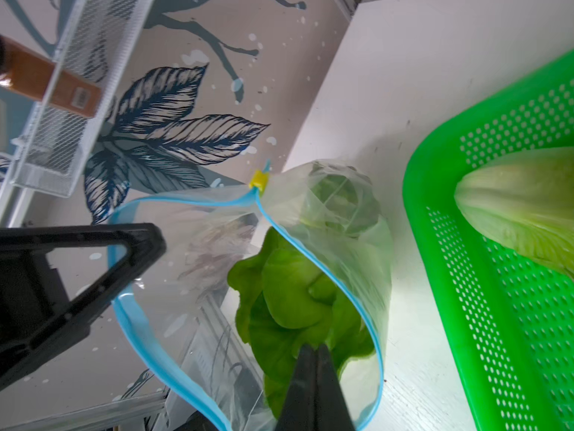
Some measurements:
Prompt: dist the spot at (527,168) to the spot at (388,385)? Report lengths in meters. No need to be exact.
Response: 0.28 meters

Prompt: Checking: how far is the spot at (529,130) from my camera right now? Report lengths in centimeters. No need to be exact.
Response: 23 centimeters

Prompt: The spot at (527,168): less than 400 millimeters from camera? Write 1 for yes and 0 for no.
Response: 1

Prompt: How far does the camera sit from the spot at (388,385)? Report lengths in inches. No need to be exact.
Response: 12 inches

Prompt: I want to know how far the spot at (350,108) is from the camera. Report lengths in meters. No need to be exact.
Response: 0.47 meters

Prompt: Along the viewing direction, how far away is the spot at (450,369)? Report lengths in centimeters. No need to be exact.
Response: 27 centimeters

